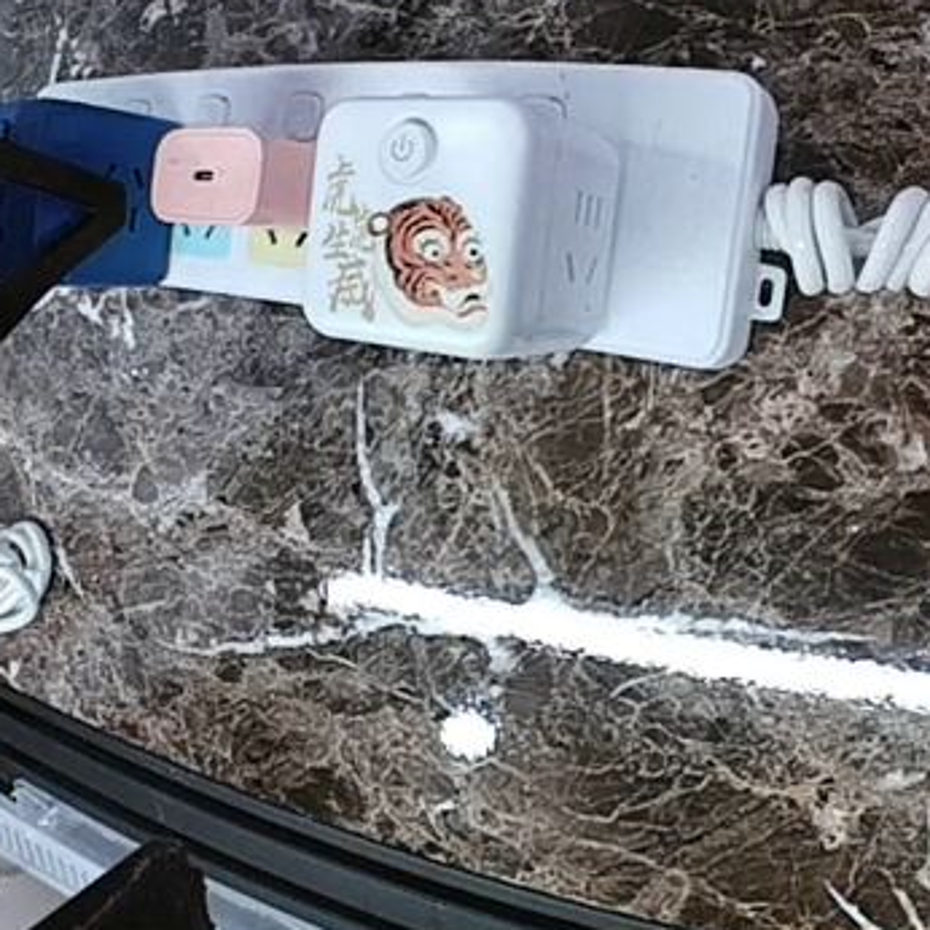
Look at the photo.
(1) Cutting a strip off one side of this photo to lose the pink plug but keep the tiger, which side should I cut, right or left?
Solution: left
(2) Suppose a bug flipped the camera feed horizontally. Would the pink plug then show up to the right or left of the tiger?
Solution: right
